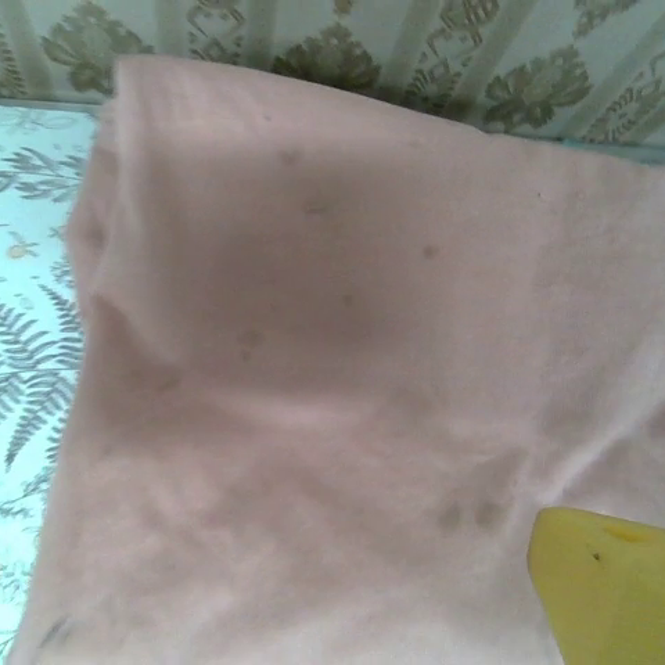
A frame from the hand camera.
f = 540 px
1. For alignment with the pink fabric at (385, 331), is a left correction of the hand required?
no
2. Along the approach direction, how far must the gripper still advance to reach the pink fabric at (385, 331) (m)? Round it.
roughly 0.10 m
